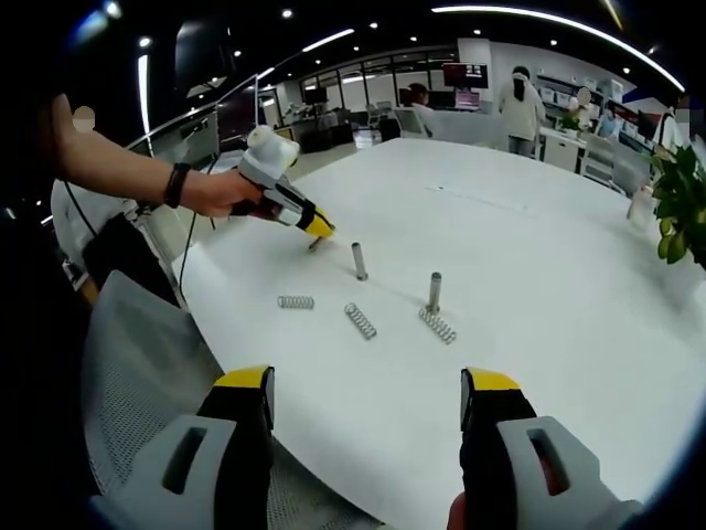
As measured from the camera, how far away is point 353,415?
19.3cm

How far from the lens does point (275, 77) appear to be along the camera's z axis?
4.355 m

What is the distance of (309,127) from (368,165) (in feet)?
15.056

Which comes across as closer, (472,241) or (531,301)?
(531,301)

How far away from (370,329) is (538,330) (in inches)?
8.31

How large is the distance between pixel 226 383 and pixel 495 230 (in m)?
0.445

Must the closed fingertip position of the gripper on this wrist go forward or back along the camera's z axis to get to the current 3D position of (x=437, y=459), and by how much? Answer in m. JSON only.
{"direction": "forward", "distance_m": 0.021}

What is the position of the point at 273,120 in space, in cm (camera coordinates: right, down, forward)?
(-229.3, -384.3, 484.0)

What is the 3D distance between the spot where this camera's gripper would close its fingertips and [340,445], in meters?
0.112

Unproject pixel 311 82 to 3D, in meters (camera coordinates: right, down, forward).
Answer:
(-1.319, -4.925, 4.586)

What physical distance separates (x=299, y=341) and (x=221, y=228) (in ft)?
1.611

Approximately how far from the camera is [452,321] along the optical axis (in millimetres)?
256

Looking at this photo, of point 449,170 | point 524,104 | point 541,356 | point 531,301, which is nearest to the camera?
point 541,356

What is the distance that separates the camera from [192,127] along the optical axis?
13.010 ft

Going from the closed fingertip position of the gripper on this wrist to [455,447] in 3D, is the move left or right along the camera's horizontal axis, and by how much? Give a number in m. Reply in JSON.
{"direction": "right", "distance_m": 0.079}

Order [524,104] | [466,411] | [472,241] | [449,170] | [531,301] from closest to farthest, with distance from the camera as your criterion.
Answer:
1. [466,411]
2. [531,301]
3. [472,241]
4. [449,170]
5. [524,104]

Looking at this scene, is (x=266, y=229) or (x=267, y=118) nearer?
(x=266, y=229)

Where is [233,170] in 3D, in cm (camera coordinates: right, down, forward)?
(-17.8, -13.7, 26.8)

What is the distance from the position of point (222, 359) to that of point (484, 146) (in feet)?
4.735

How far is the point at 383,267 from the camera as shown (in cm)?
34.7

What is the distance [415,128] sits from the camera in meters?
2.047

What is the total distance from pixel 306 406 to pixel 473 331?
0.659 feet

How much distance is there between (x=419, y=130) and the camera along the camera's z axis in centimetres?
202.5

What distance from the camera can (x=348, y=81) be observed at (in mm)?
4527

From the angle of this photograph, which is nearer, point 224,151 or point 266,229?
point 266,229

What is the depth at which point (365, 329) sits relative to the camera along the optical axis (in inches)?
10.46

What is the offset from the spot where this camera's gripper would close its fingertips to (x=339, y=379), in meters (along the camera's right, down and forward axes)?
(-0.028, 0.053, 0.100)
